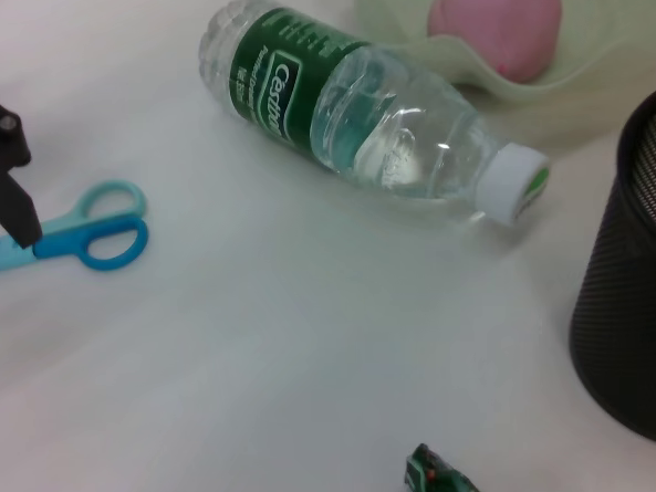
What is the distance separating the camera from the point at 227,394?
0.895ft

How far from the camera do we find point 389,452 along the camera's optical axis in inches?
9.87

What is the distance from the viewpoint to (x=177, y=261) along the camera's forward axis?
316mm

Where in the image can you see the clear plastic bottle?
(367,110)

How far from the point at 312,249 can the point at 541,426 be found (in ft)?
0.41

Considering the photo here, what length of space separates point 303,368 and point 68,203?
0.525 ft

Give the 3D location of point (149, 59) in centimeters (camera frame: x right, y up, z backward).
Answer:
(-10.8, 11.3, -40.9)

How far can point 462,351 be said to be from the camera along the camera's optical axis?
10.66 inches

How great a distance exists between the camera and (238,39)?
1.047 ft

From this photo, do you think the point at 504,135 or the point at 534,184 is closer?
the point at 534,184

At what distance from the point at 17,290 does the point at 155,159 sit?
0.10m

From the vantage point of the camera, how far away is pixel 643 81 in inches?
13.46

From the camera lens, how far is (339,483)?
9.70 inches

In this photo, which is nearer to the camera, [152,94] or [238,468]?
[238,468]

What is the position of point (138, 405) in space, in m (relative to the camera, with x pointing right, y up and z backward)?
(-0.078, -0.065, -0.275)

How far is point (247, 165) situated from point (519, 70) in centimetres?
14.2

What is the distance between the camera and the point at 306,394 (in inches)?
10.57

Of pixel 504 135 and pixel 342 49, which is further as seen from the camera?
pixel 504 135
